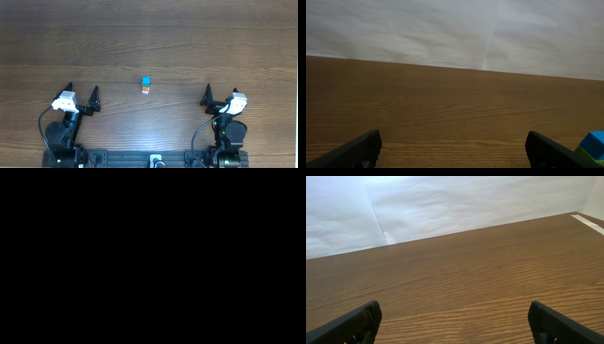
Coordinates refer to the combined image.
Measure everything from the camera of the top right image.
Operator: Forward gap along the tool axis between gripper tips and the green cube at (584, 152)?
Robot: 4.0 in
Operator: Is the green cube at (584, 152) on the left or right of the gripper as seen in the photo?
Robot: Right
